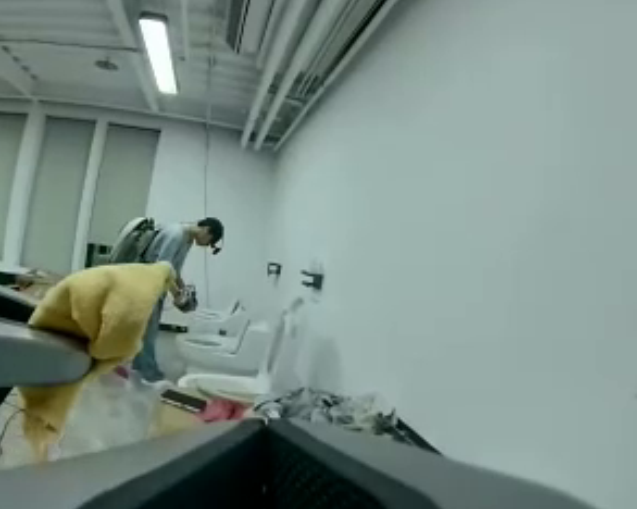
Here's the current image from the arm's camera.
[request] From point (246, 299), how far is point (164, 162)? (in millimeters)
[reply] 1799 millimeters
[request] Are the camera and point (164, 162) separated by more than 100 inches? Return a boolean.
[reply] true
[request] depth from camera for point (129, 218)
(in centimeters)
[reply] 323.6 centimeters
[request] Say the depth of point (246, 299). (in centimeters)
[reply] 350.7 centimeters
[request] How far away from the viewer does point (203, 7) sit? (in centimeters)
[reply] 178.9 centimeters
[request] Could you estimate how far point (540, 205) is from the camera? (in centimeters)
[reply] 69.9 centimeters
